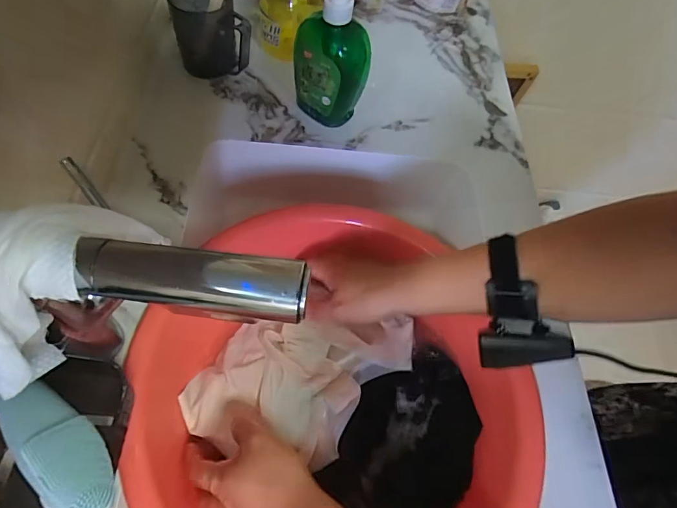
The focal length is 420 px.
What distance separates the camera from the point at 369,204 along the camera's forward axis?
0.587 metres

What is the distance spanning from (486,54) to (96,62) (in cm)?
54.6

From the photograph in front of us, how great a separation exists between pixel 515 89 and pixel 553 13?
164mm

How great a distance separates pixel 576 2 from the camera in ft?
2.370

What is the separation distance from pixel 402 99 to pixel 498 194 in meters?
0.178

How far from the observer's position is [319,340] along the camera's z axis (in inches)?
18.51

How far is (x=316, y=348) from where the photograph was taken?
468 millimetres

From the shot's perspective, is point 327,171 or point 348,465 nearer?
point 348,465

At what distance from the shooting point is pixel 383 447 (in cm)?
44.6

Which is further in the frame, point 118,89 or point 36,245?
point 118,89

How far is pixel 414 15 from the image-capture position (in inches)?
25.79

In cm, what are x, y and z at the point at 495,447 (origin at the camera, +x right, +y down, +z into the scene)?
(14.1, 17.4, 42.2)

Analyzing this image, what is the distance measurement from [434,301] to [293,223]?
17.1cm

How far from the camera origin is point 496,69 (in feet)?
2.026

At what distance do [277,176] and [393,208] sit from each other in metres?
0.167

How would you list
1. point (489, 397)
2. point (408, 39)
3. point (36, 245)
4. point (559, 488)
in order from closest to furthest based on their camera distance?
point (36, 245) → point (559, 488) → point (489, 397) → point (408, 39)

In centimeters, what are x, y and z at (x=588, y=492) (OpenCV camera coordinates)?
(20.6, 19.7, 39.7)

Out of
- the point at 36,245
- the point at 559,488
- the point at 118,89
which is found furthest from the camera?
the point at 118,89

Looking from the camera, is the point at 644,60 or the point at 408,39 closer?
the point at 408,39

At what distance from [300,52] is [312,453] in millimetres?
425

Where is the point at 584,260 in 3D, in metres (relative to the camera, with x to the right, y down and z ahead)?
(0.176, 0.003, 0.326)

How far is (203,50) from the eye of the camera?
0.514m

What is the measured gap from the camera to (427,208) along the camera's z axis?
1.934 ft
